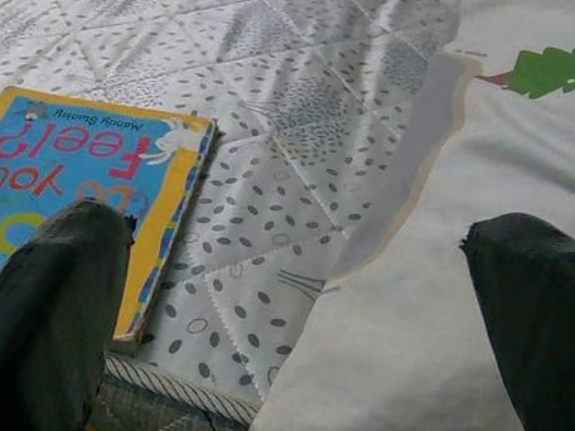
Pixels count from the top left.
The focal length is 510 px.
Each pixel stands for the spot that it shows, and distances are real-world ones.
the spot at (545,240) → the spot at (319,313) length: 17.5 centimetres
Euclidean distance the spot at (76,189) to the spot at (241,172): 11.4 centimetres
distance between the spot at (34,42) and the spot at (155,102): 15.1 centimetres
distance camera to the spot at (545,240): 8.5 centimetres
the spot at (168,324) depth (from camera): 28.5 centimetres
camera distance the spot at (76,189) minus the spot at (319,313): 8.1 centimetres
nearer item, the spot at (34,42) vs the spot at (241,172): the spot at (241,172)
